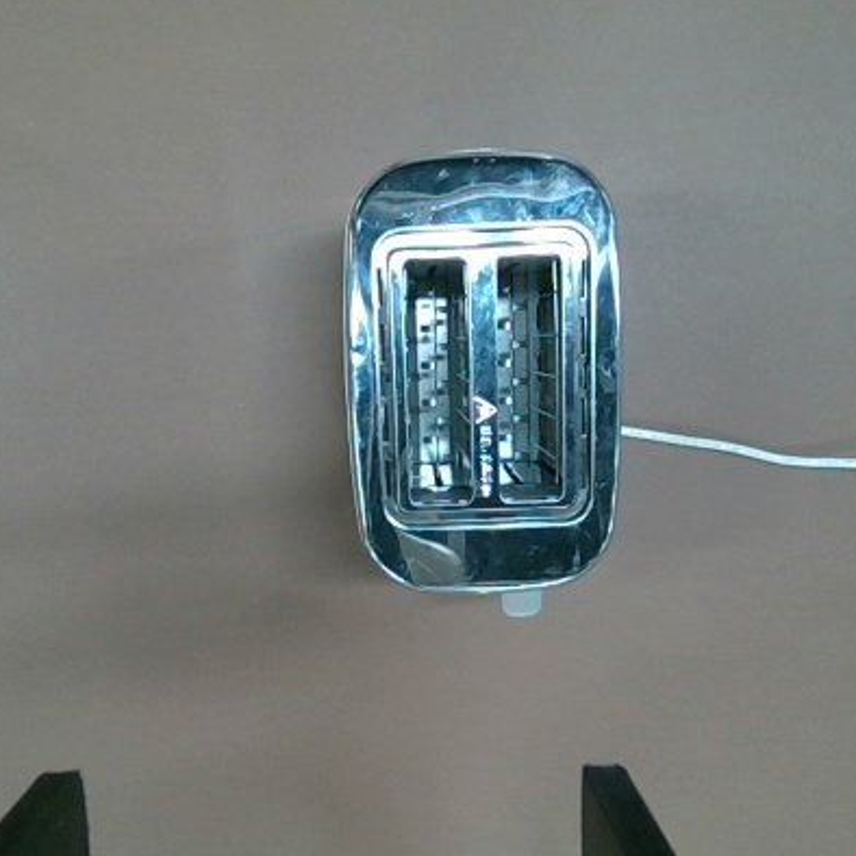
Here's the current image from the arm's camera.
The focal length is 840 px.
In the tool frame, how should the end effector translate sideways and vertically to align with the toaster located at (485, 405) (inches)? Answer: right 2.7 in and up 2.5 in
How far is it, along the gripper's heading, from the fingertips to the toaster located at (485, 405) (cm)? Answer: roughly 33.2 cm
